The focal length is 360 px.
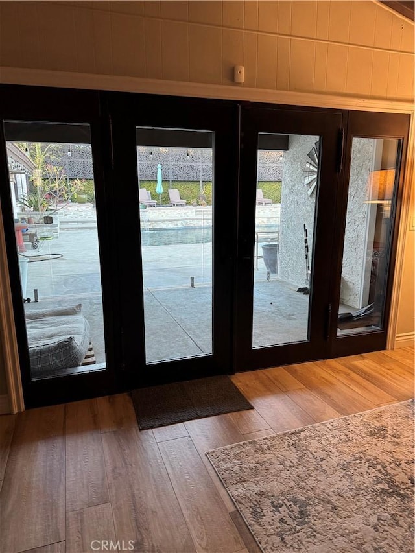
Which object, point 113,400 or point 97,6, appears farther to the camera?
point 113,400

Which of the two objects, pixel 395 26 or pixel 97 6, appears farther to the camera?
pixel 395 26

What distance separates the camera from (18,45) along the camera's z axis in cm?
210

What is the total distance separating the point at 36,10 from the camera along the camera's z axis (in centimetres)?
210

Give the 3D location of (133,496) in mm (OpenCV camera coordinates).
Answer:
(-361, 1071, 1756)

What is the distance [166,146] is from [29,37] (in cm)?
100

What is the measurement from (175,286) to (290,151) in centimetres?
139

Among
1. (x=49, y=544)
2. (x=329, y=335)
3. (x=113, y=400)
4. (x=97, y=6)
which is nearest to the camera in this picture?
(x=49, y=544)

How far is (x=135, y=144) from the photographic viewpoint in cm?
243

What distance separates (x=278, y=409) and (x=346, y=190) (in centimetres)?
183

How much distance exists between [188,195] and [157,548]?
6.85 ft

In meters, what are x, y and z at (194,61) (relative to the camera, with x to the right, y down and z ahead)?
(-0.09, -1.45, 2.45)

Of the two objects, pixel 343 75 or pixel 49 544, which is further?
pixel 343 75

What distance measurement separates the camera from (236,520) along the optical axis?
1623 millimetres

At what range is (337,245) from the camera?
3064 millimetres

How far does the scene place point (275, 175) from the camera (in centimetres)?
286

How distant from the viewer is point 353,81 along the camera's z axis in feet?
9.36

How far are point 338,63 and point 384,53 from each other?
1.44 ft

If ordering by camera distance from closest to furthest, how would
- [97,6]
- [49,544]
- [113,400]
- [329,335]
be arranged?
[49,544] → [97,6] → [113,400] → [329,335]

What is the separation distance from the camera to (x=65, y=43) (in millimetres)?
2182

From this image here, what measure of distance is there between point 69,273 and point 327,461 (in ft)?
6.56

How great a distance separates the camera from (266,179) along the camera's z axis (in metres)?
2.84

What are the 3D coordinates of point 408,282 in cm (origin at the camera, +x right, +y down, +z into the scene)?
(187, 6, 337)
